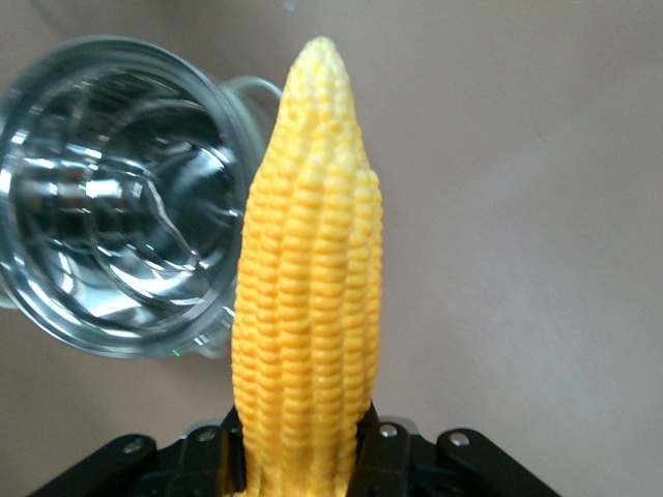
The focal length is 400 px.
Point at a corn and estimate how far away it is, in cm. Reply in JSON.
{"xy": [309, 280], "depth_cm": 10.9}
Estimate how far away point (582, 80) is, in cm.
35.1
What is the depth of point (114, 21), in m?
0.436
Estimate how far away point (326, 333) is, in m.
0.110
